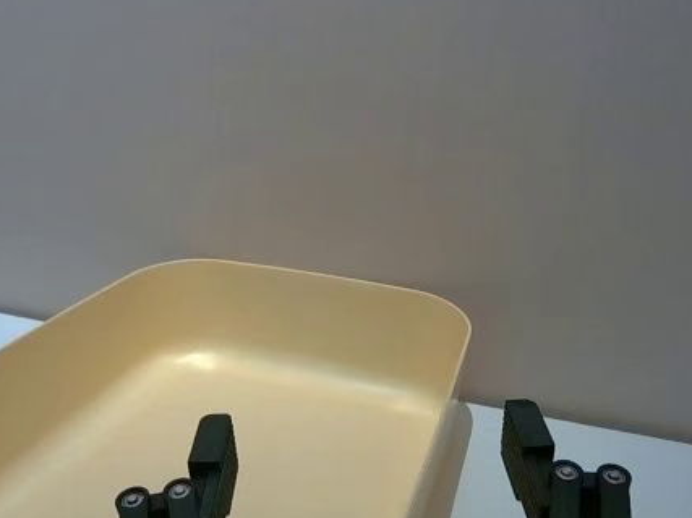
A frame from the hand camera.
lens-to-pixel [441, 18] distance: 37 centimeters
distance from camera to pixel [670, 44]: 34 centimeters
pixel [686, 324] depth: 40 centimeters
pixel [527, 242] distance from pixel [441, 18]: 15 centimeters
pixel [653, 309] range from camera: 40 centimeters
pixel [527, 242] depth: 41 centimeters
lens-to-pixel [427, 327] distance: 43 centimeters
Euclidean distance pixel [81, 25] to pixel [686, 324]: 44 centimeters
